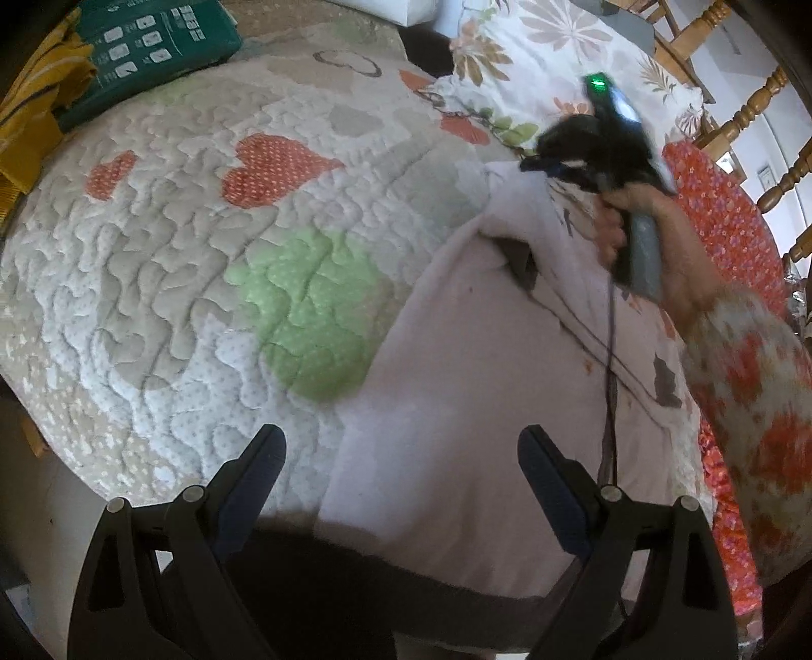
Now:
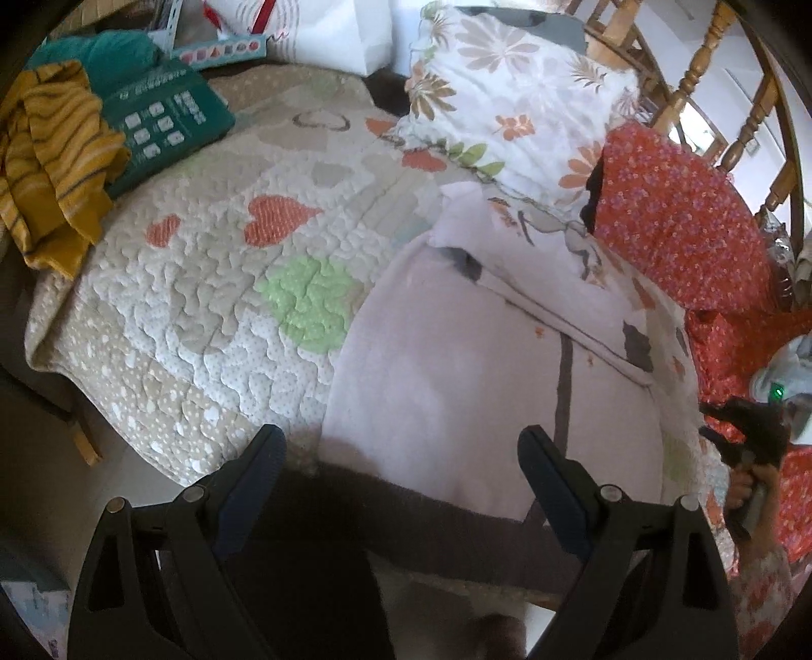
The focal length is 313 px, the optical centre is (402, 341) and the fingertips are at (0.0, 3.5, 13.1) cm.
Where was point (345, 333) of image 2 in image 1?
[365, 370]
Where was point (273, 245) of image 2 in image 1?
[264, 206]
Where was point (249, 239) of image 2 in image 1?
[229, 194]
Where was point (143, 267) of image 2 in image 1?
[73, 230]
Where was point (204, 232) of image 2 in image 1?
[165, 179]
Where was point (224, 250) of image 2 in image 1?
[188, 208]
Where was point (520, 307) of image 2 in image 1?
[573, 333]
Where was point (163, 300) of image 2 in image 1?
[90, 287]
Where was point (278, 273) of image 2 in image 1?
[266, 256]
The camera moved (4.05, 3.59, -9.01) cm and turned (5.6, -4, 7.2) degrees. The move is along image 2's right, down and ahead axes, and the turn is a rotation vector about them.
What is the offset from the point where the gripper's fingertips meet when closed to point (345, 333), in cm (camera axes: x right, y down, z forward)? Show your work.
Same point in image 1: (365, 370)
Lens distortion: small
Without the rotation = (365, 370) rotated by (-5.6, 4, -7.2) degrees = (392, 404)
Shift in y = 404 - 333 = 71 px
Pixels from centre = 404 - 341 = 63 px
Depth = (focal length * move down - pixels from centre * move ahead) / shift = (313 * 3.59 - 63 * (-9.01)) / 71 = (1123.67 - (-567.63)) / 71 = 1691.3 / 71 = 23.8 cm
Right of the camera = (x - centre x) * depth / focal length = (345 - 402) * 23.8 / 313 = -4.3 cm
Down from the camera = (y - centre y) * depth / focal length = (333 - 341) * 23.8 / 313 = -0.6 cm
Offset = (right, down, depth) - fingertips = (-4.3, -0.6, 23.8) - (0.0, 3.5, 13.1) = (-4.3, -4.1, 10.7) cm
Is that point where the fingertips would close? no
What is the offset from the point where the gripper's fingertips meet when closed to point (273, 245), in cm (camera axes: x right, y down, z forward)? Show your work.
Same point in image 1: (264, 206)
Lens distortion: too large to triangulate
Estimated depth: about 26.5 cm
Right of the camera: about -12.0 cm
Down from the camera: about -8.9 cm
Offset = (right, down, depth) - fingertips = (-12.0, -8.9, 26.5) - (0.0, 3.5, 13.1) = (-12.0, -12.4, 13.4) cm
Is that point where the fingertips would close? no
